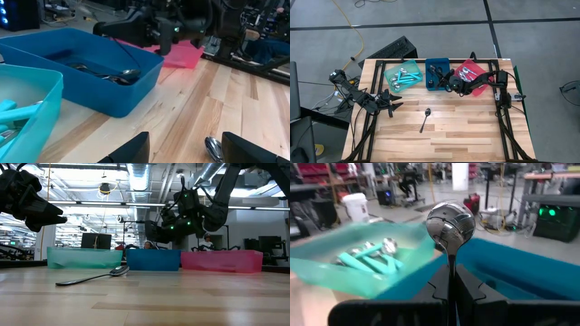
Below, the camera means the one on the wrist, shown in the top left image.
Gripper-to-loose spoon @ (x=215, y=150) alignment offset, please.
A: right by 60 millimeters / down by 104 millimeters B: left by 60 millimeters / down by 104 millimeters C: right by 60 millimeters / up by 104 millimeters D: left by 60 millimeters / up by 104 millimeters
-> A
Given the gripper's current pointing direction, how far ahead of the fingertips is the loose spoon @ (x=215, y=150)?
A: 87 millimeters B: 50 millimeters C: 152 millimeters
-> C
